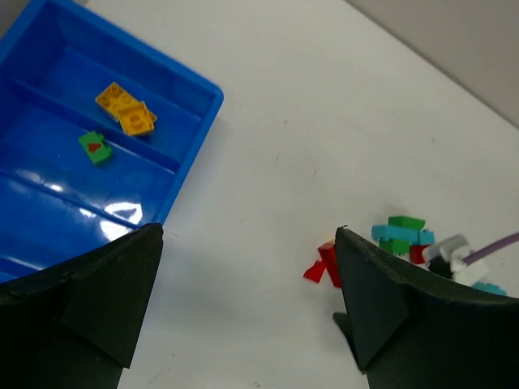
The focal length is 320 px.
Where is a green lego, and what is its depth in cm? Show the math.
Pixel: (96, 149)
Edges: (87, 133), (105, 161)
Size in the image = √((105 - 87)² + (161 - 133)²) = 33 px
Actual size ≈ 3.5 cm
Depth = focal length · actual size / size in the image = 320 · 3.5 / 33 = 33.9 cm
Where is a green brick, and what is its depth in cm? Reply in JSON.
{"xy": [395, 246], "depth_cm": 47.7}
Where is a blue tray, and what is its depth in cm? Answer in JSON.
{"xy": [66, 206], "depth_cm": 35.2}
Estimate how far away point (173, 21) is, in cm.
42.8
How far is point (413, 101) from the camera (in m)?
0.573
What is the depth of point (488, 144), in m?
0.634
